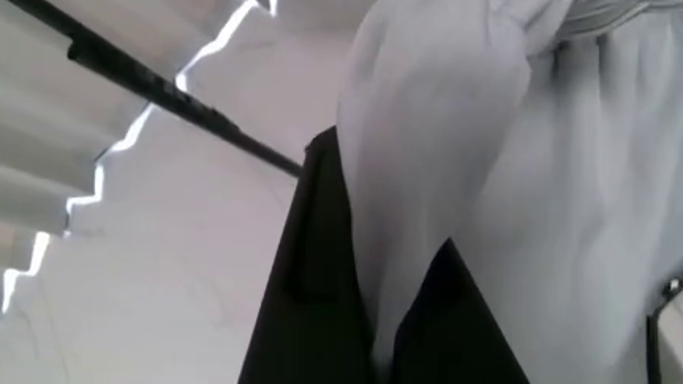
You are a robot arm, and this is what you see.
Work out how far the spot at x=176, y=277 is from the camera's viewpoint. (in centimetres) Answer: 135 centimeters
Work out how far the spot at x=271, y=0 is from the camera's viewpoint. (in centimetres) Answer: 146 centimeters
Work out how far the spot at x=70, y=301 is from the camera's viewpoint. (in centimetres) Answer: 150 centimeters
